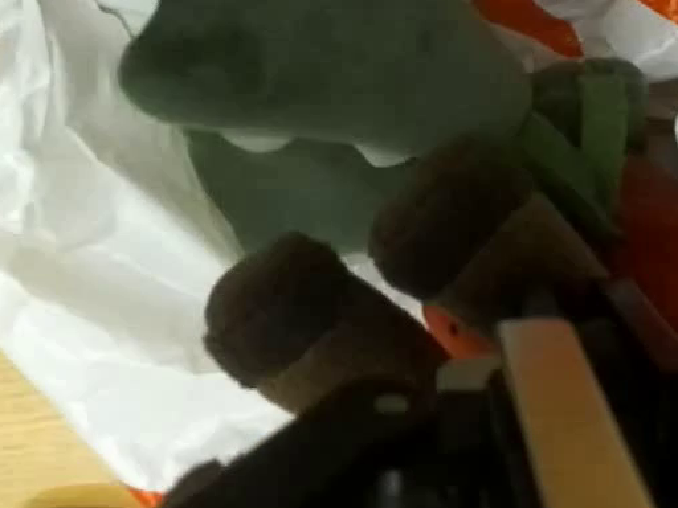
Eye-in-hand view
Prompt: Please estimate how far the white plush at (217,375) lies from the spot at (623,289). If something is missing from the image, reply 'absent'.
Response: absent

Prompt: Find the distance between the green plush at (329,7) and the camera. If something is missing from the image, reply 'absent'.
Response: 0.190 m

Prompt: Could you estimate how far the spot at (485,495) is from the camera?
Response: 0.121 m

